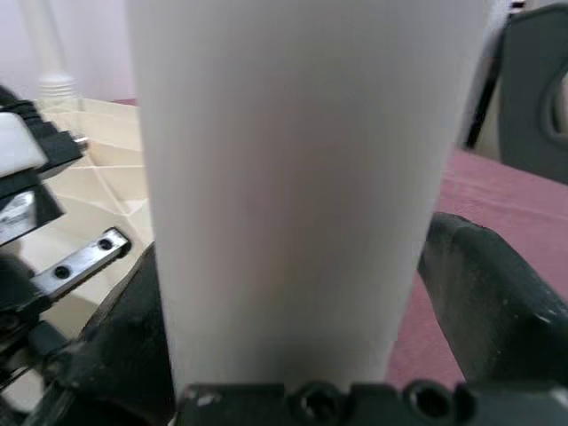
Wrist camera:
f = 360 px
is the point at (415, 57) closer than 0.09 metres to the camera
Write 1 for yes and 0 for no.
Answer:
1
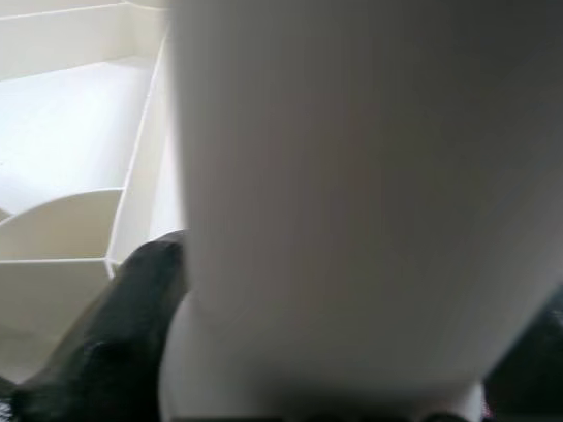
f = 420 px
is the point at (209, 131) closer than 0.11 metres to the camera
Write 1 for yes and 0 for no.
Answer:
1
